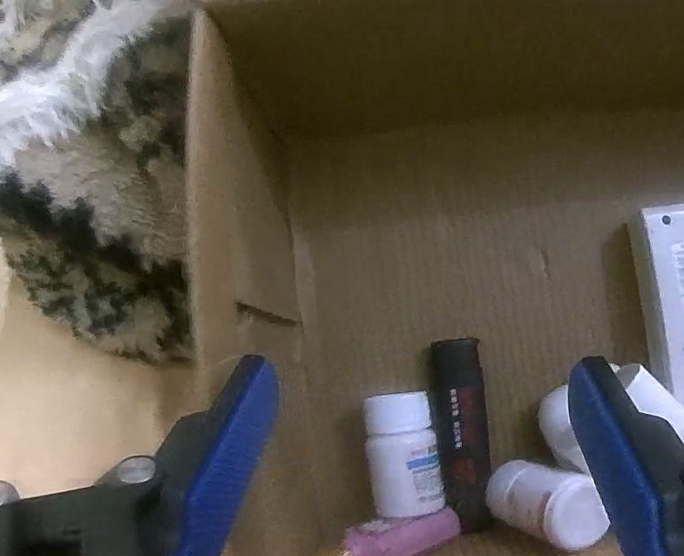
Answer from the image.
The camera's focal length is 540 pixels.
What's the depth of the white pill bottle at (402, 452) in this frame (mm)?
187 mm.

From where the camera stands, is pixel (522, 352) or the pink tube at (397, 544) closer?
The pink tube at (397, 544).

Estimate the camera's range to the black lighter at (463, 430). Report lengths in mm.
197 mm.

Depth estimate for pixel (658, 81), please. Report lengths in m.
0.187 m.

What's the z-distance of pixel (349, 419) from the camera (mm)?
214 mm.

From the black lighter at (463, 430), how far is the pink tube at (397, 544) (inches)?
2.0 in.

